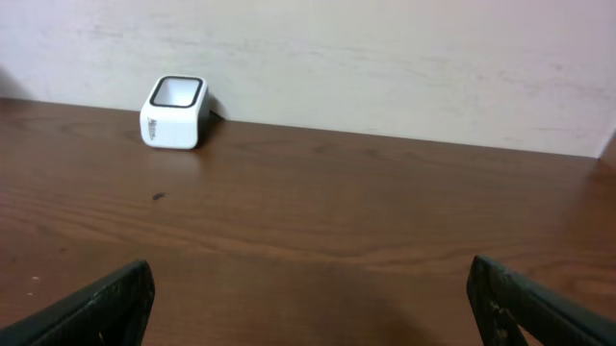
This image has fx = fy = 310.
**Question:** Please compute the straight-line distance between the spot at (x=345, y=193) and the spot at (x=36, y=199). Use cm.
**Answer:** about 37.9 cm

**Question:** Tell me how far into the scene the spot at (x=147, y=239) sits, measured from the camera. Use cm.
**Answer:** about 32.6 cm

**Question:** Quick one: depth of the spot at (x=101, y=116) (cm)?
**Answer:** about 58.2 cm

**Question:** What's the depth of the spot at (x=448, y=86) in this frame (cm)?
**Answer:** about 55.3 cm

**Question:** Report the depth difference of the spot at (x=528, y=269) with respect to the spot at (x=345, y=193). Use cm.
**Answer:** about -9.6 cm

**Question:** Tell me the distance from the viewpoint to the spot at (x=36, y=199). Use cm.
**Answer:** about 36.6 cm

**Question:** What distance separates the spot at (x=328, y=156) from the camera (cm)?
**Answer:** about 52.1 cm

